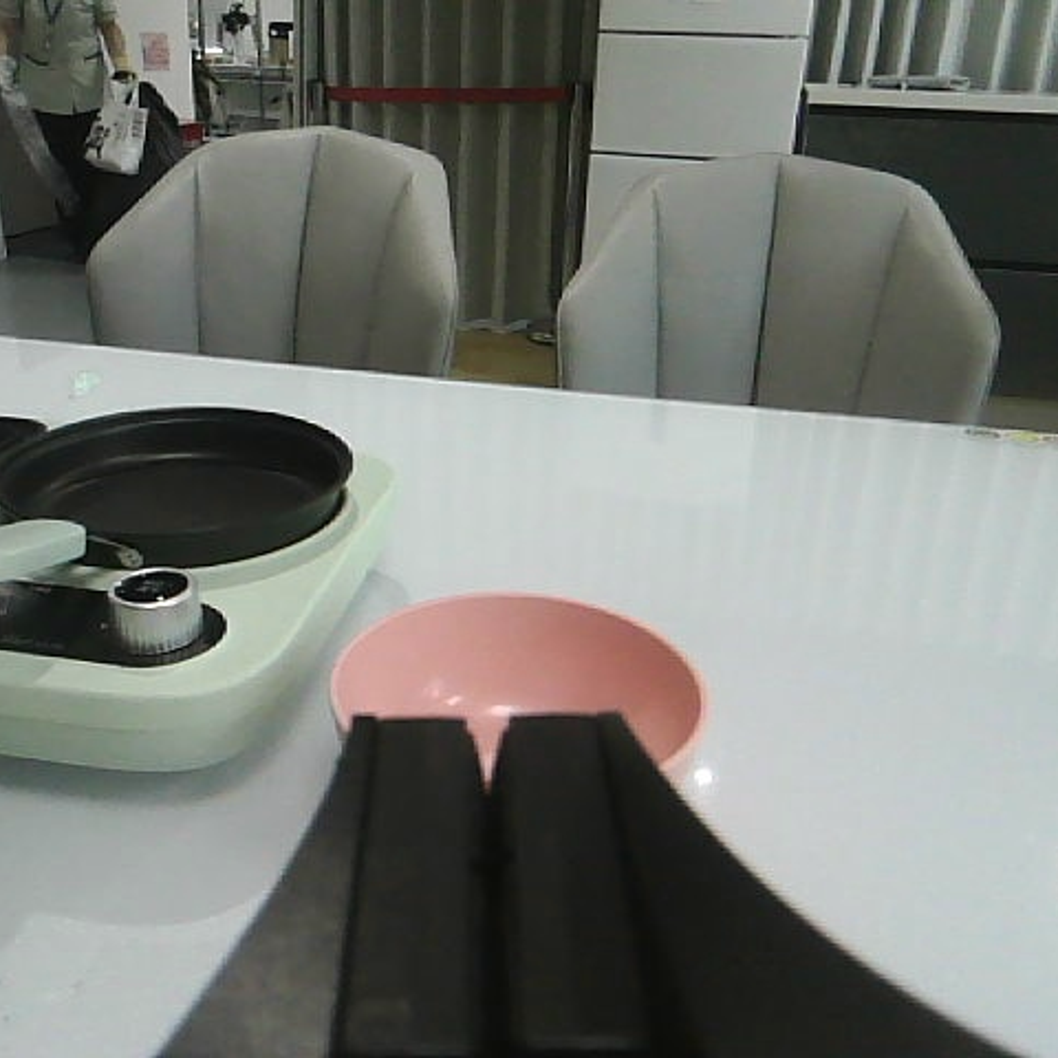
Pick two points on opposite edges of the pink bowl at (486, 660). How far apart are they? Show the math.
Real size: about 13.1 cm
Opposite edges: (331, 682), (701, 686)
Apparent size = sqrt((701 - 331)^2 + (686 - 682)^2) = 370 px
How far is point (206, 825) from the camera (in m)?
0.395
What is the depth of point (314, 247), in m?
1.394
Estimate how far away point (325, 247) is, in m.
1.384
